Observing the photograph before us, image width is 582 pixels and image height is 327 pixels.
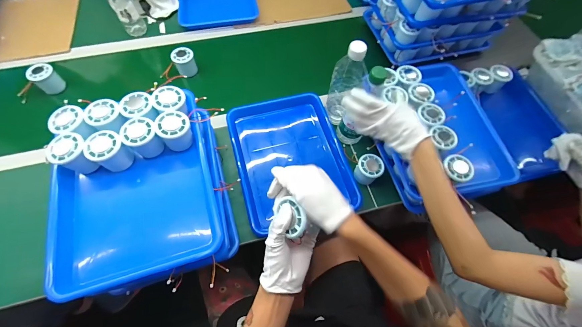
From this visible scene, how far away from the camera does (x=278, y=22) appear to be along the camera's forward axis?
2.809 ft

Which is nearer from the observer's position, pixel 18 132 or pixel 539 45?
pixel 539 45

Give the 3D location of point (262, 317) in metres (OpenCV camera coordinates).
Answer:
(-0.039, 0.212, 0.354)

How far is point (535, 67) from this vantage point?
73.1 cm

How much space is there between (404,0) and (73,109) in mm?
773

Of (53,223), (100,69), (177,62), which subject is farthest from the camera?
(100,69)

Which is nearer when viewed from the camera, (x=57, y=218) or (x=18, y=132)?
(x=57, y=218)

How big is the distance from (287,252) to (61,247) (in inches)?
13.84

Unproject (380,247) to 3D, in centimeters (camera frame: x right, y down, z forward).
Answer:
(11.4, 10.7, 32.9)

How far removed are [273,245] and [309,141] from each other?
1.156ft

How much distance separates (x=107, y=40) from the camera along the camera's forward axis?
84.2cm

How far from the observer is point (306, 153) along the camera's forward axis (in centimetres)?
63.9

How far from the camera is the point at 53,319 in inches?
29.89

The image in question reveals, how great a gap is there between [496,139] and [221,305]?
27.84 inches

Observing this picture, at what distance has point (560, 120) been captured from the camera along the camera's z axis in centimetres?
65.9

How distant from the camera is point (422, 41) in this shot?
683mm

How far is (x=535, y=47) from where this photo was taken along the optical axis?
718mm

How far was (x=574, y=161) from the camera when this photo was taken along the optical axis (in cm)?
53.1

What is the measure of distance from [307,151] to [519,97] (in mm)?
649

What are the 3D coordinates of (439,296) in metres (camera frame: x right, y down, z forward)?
(0.195, 0.175, 0.337)

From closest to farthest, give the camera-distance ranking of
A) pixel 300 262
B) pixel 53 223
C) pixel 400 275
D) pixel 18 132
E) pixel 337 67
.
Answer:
pixel 400 275 → pixel 300 262 → pixel 53 223 → pixel 337 67 → pixel 18 132

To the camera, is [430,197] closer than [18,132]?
Yes

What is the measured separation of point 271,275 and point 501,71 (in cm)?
83.5
